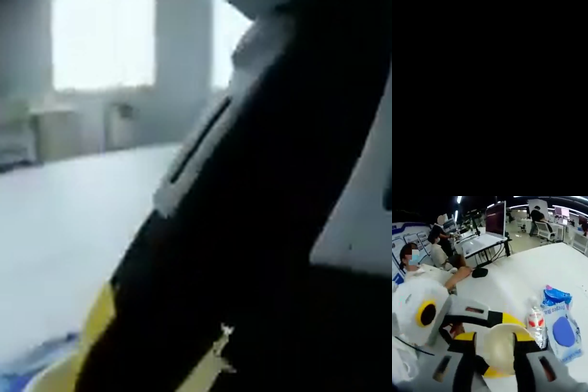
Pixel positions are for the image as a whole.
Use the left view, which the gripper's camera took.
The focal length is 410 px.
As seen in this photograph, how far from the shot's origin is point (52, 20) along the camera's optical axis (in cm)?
413.9

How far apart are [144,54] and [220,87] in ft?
2.774

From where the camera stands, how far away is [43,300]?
1.461 ft

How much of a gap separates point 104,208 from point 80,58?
12.005ft

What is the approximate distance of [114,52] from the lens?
3630 millimetres

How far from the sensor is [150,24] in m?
3.274

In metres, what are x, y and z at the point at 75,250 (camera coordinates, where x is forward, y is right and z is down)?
(0.584, -0.177, 0.079)

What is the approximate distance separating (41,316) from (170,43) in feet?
10.148

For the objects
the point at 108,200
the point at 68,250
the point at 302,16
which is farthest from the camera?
the point at 108,200

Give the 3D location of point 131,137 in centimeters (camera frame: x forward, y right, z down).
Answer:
(352.4, -54.9, -51.8)

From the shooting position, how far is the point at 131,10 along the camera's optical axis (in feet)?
11.090

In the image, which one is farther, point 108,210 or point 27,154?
point 27,154

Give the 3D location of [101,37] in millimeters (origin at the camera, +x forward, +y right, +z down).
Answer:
(3712, -874, -1574)

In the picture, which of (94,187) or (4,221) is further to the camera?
(94,187)

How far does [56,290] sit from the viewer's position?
46.6 centimetres

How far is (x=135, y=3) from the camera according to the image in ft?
10.946

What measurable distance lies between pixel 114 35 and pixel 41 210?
3239 mm

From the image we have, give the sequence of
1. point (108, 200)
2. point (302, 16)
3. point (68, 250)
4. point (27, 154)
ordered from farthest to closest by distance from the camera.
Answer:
point (27, 154) → point (108, 200) → point (68, 250) → point (302, 16)

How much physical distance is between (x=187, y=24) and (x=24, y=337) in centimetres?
305.9

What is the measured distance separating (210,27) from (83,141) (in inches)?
56.50

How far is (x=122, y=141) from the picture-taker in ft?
10.736

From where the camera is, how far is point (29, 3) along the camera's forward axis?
4.329 m

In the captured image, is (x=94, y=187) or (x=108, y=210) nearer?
(x=108, y=210)
